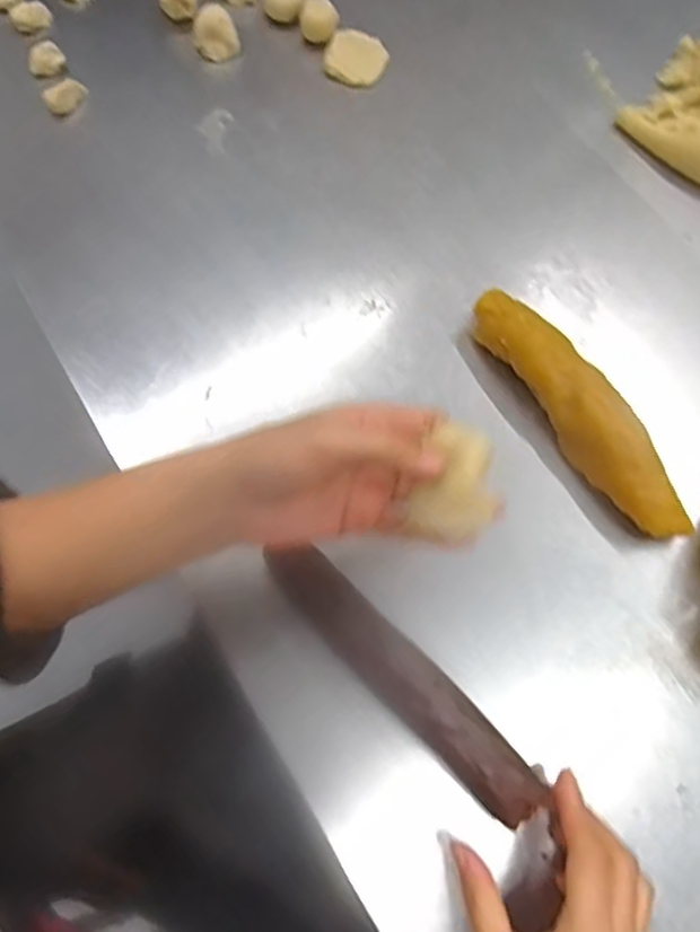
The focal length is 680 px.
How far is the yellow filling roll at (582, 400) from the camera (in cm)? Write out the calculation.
Opposite edges: (488, 289), (676, 536)
Actual size ≈ 20.0 cm
Apparent size = √((676 - 488)² + (536 - 289)²) = 310 px
Distance = focal length × actual size / apparent size = 680 × 20.0 / 310 = 43.9 cm
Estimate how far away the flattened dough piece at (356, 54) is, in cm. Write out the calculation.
Opposite edges: (327, 45), (384, 71)
Actual size ≈ 5.2 cm
Apparent size = √((384 - 327)² + (71 - 45)²) = 63 px
Distance = focal length × actual size / apparent size = 680 × 5.2 / 63 = 56.1 cm
